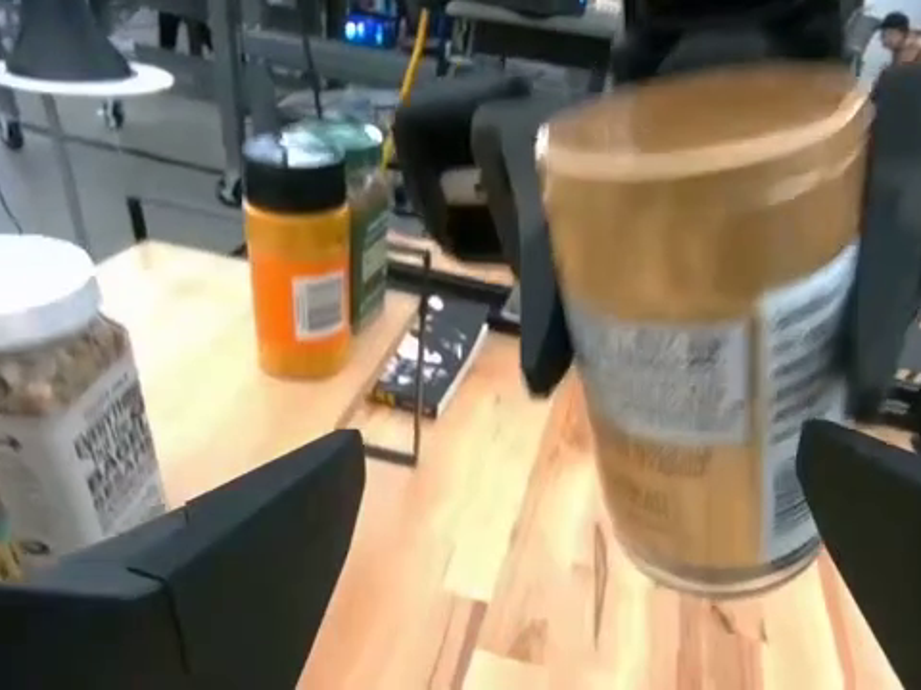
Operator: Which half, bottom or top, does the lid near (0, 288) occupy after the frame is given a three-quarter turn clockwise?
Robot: Bottom
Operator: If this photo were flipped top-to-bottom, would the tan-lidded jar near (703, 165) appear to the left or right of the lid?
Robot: Right
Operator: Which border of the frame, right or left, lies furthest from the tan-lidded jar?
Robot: Left
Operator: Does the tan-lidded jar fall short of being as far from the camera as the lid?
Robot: Yes
